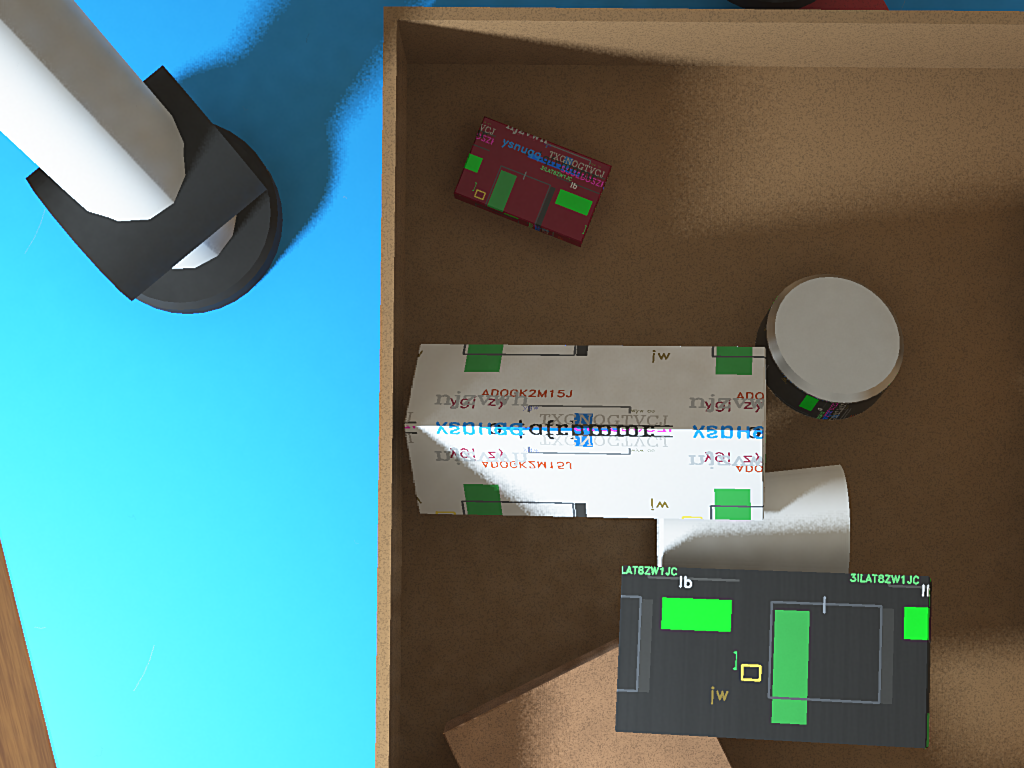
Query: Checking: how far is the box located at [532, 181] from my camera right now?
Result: approx. 1.27 m
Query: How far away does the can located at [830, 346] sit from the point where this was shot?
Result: approx. 1.24 m
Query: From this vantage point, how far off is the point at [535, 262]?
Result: approx. 1.29 m
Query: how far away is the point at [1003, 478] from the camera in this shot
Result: approx. 1.28 m
